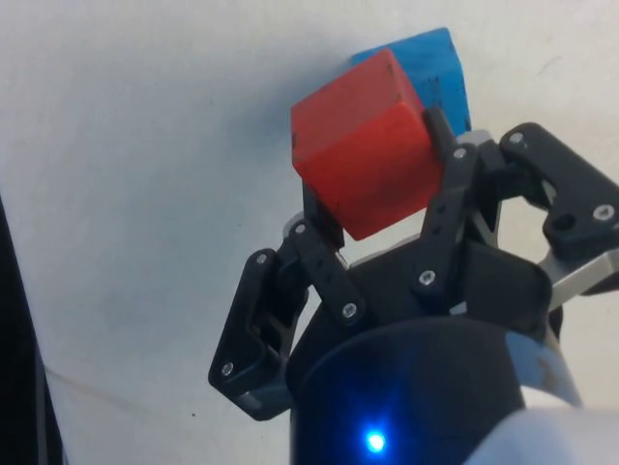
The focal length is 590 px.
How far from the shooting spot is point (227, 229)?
0.381 meters

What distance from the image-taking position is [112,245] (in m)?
0.393

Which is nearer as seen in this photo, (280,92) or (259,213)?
(280,92)

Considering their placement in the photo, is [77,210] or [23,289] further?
[23,289]

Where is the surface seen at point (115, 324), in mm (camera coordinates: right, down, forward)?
(-146, 61, 442)

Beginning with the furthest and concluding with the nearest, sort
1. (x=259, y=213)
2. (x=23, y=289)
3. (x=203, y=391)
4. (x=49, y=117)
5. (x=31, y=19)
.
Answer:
(x=203, y=391) → (x=23, y=289) → (x=259, y=213) → (x=49, y=117) → (x=31, y=19)

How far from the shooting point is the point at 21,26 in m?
0.303

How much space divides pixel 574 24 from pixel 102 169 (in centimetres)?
27.1

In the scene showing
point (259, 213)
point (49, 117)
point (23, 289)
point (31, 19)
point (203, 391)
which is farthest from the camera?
point (203, 391)

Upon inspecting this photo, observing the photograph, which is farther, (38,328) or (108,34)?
(38,328)

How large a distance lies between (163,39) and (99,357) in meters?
0.270

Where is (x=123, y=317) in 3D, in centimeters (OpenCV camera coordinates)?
(-13.9, 5.5, 43.7)

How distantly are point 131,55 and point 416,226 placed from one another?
0.634 feet

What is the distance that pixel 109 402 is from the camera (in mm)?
503

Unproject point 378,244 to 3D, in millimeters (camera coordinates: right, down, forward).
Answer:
(44, 1, 383)

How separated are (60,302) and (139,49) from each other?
20.9cm

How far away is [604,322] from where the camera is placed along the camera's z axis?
41.9cm

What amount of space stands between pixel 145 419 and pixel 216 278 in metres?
0.187

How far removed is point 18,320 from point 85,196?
0.138 m

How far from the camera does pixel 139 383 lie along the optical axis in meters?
0.485

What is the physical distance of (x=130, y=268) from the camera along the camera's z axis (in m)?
0.406

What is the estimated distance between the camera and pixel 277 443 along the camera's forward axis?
0.531 meters

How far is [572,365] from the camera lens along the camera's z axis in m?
0.448
